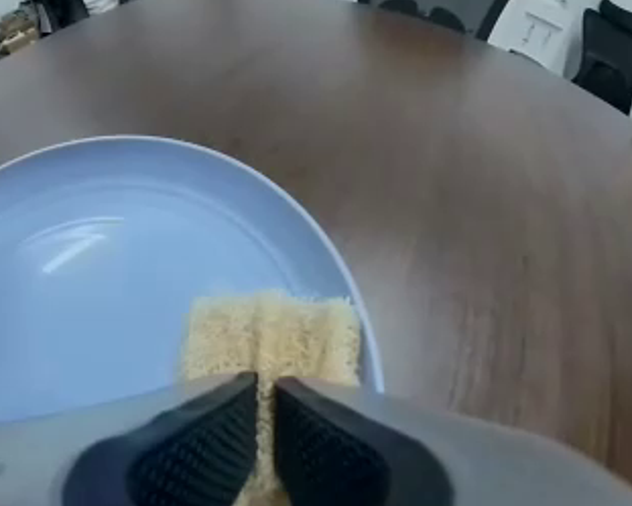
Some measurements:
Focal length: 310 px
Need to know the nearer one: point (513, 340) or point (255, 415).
point (255, 415)
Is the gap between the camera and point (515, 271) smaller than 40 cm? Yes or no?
Yes.
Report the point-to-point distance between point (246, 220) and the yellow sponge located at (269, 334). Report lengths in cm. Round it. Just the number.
6
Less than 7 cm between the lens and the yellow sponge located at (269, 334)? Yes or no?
No.
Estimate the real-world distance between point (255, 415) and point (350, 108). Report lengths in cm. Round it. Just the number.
25
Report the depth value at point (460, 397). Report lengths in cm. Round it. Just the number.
14
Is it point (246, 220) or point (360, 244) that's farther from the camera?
point (360, 244)
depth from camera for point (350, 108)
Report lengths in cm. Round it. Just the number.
27
